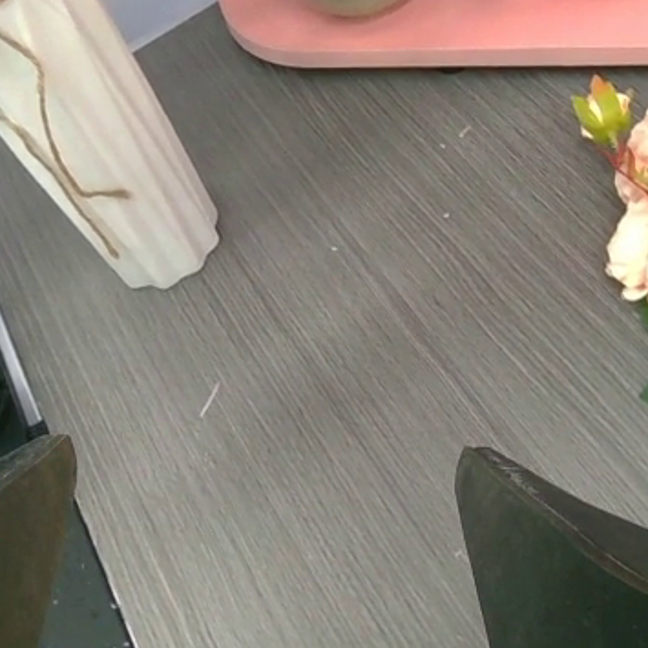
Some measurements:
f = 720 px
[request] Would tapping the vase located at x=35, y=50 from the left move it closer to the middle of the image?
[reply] yes
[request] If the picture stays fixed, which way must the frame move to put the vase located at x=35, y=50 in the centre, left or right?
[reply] left
